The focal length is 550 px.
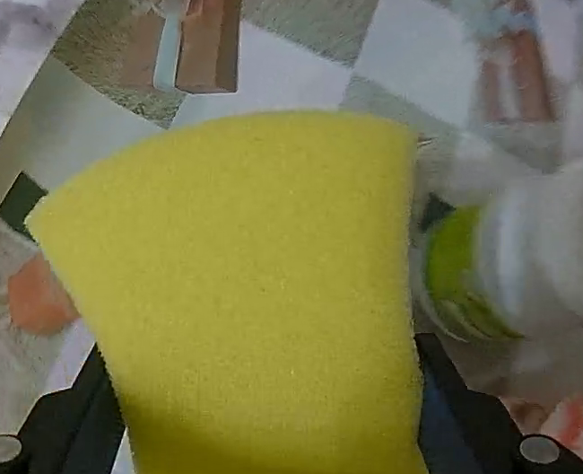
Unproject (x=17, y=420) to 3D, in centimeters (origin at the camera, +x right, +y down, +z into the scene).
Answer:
(-10.0, 7.0, 17.9)

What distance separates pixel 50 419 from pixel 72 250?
3.0 centimetres

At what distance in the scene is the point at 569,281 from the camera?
144 millimetres

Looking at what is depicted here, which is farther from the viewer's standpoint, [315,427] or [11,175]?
[11,175]

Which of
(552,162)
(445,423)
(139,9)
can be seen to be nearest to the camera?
(445,423)

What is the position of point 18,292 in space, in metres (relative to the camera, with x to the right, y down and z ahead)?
(-0.100, 0.022, 0.185)

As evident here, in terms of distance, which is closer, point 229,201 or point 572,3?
point 229,201

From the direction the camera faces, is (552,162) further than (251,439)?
Yes

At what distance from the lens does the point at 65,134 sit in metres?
0.197

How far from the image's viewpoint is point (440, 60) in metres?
0.263

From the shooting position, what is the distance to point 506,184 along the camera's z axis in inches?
10.09

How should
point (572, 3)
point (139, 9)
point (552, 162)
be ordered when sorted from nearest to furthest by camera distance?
point (139, 9), point (552, 162), point (572, 3)

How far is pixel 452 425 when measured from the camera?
87mm

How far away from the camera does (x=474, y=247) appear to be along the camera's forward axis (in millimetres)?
184

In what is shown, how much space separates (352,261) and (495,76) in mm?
213

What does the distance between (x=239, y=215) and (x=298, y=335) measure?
0.024 metres

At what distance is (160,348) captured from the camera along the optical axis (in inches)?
3.74

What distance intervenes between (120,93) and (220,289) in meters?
0.143

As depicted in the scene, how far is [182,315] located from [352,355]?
0.032m

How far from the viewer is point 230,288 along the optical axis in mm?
97

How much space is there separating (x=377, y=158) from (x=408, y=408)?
4.9cm

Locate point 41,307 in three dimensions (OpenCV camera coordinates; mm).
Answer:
(-92, 27, 189)

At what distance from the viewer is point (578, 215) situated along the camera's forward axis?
14.0 centimetres
